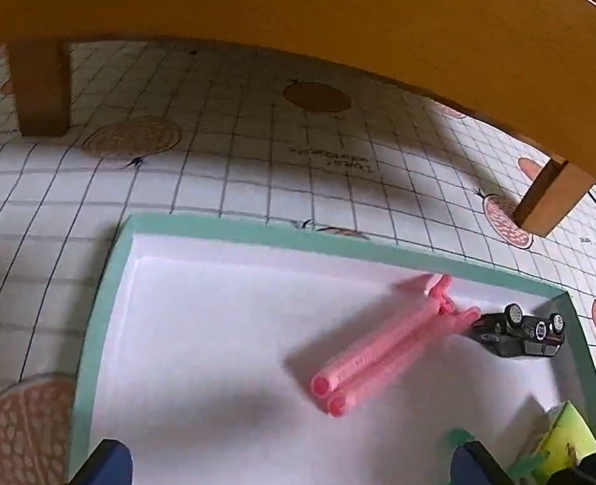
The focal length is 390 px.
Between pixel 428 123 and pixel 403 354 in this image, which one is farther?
pixel 428 123

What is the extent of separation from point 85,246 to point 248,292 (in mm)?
97

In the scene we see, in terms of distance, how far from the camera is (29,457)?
0.120m

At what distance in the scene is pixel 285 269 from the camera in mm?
215

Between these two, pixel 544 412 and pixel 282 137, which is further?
pixel 282 137

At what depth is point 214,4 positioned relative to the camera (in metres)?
0.103

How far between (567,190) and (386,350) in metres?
0.251

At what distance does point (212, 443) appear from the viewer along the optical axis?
0.145m

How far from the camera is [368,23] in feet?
0.354

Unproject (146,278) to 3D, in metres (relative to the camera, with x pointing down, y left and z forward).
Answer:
(0.016, 0.077, 0.191)

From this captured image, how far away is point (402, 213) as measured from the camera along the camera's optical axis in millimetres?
285

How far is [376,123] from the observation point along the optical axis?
1.220 feet

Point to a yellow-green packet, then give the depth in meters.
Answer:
(568, 438), 0.165 meters

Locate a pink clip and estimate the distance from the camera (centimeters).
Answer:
[386, 348], 17.6 centimeters

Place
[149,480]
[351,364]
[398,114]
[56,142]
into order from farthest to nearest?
[398,114]
[56,142]
[351,364]
[149,480]

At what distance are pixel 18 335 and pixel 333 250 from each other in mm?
171

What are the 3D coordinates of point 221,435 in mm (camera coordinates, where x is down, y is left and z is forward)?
(80, 33, 149)

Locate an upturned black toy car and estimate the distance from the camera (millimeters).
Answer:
(520,332), 199 millimeters

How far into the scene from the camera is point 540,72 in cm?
11.2

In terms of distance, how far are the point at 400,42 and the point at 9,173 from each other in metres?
0.257
